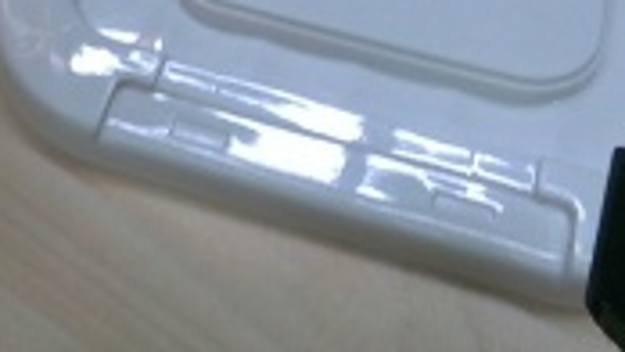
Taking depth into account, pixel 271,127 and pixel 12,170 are 5.6 centimetres apart.
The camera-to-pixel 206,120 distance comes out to 16.0 centimetres.
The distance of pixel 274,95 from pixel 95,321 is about 5.9 centimetres.
